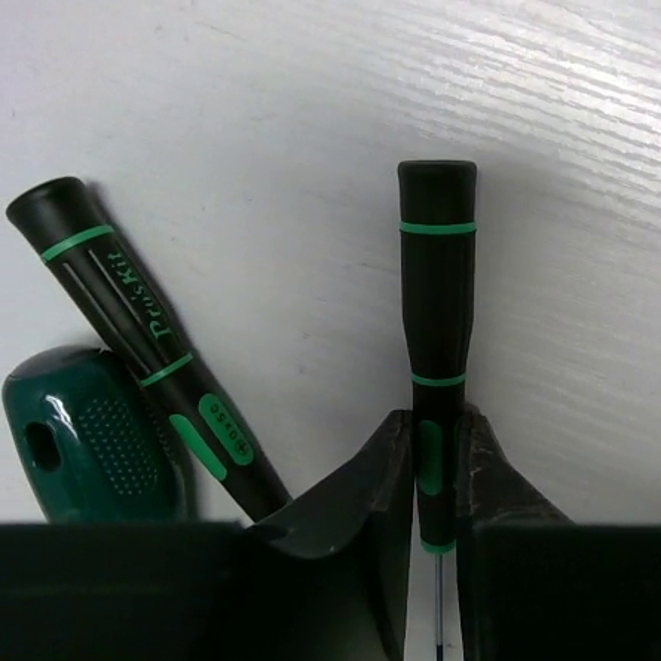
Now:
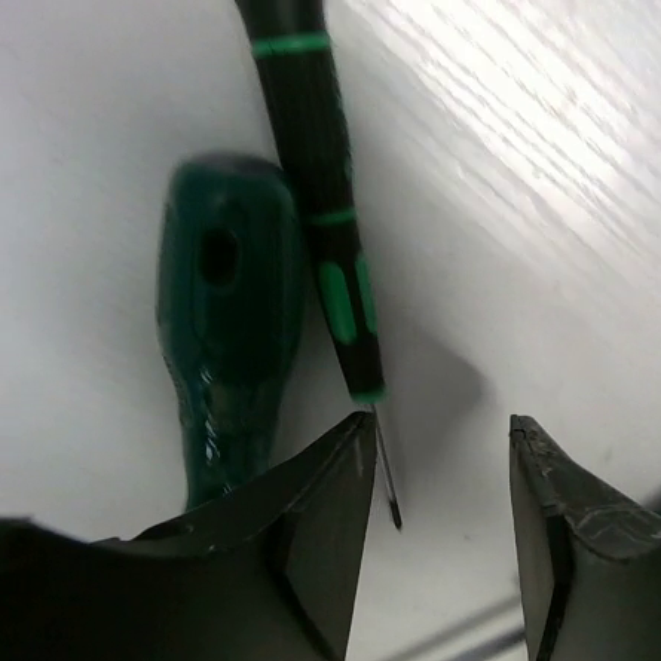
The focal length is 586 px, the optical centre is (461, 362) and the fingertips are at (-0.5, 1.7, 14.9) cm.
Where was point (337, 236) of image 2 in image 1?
[171, 390]
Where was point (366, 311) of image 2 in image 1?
[227, 447]
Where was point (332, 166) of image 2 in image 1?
[142, 332]
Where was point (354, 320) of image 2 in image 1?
[218, 459]
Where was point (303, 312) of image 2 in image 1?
[187, 464]
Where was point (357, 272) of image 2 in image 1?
[203, 415]
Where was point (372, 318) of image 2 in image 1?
[237, 451]
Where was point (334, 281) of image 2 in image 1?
[185, 430]
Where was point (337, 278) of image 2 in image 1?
[186, 426]
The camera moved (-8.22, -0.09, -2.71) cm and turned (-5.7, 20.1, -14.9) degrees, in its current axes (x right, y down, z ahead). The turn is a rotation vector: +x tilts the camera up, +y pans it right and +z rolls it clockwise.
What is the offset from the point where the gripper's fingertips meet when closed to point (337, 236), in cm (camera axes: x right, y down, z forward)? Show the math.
In image 1: (171, 390)
Lens distortion: small
Without the rotation = (171, 390) rotated by (5.7, -20.1, 14.9) degrees = (-144, 200)
Disparity in x = -144 - 337 = -481 px
Pixels from centre = -144 - 461 = -605 px
Depth = (focal length * move right - pixels from centre * move ahead) / disparity = (586 * (-8.22) - (-605) * (-2.71)) / (-481) = (-4816.92 - 1639.55) / (-481) = -6456.47 / (-481) = 13.4 cm
Right of the camera = (x - centre x) * depth / focal length = (337 - 461) * 13.4 / 586 = -2.8 cm
Down from the camera = (y - centre y) * depth / focal length = (236 - 362) * 13.4 / 586 = -2.9 cm
Offset = (right, down, depth) - fingertips = (-2.8, -2.9, 13.4) - (-0.5, 1.7, 14.9) = (-2.3, -4.6, -1.5) cm
Between the fingers? no
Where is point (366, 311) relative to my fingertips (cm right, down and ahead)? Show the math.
In image 1: (227, 447)
Lens distortion: small
Without the rotation = (227, 447) rotated by (5.7, -20.1, 14.9) degrees = (-71, 292)
Disparity in x = -71 - 366 = -437 px
Pixels from centre = -71 - 461 = -532 px
Depth = (focal length * move right - pixels from centre * move ahead) / disparity = (586 * (-8.22) - (-532) * (-2.71)) / (-437) = (-4816.92 - 1441.72) / (-437) = -6258.64 / (-437) = 14.3 cm
Right of the camera = (x - centre x) * depth / focal length = (366 - 461) * 14.3 / 586 = -2.3 cm
Down from the camera = (y - centre y) * depth / focal length = (311 - 362) * 14.3 / 586 = -1.2 cm
Offset = (right, down, depth) - fingertips = (-2.3, -1.2, 14.3) - (-0.5, 1.7, 14.9) = (-1.8, -2.9, -0.6) cm
Between the fingers? no
